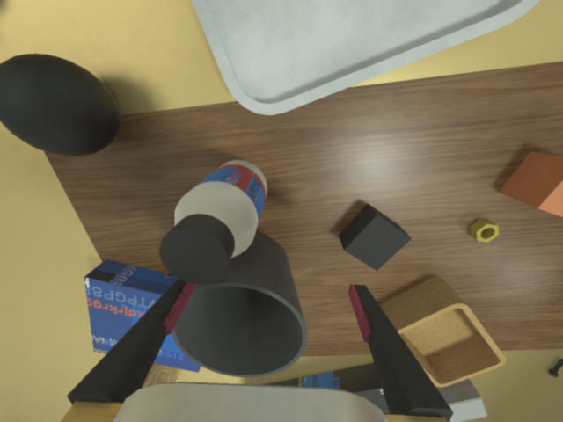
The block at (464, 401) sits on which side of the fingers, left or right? Right
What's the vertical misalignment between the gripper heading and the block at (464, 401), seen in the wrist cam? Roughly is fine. Down 8 inches
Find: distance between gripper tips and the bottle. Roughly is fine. 2 inches
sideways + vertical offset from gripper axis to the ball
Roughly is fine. Left 4 inches and up 3 inches
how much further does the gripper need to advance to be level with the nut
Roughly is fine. 3 inches
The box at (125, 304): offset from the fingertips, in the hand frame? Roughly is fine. Left 6 inches, down 3 inches and forward 2 inches
